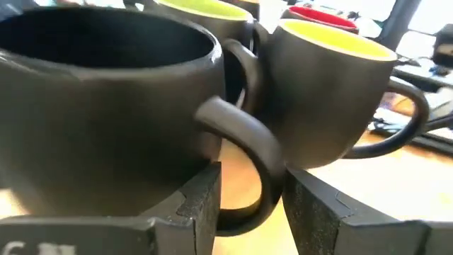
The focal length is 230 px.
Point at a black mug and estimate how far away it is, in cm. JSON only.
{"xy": [328, 66], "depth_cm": 13.9}
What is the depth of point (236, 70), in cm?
16.2
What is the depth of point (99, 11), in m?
0.124
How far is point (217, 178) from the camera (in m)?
0.087
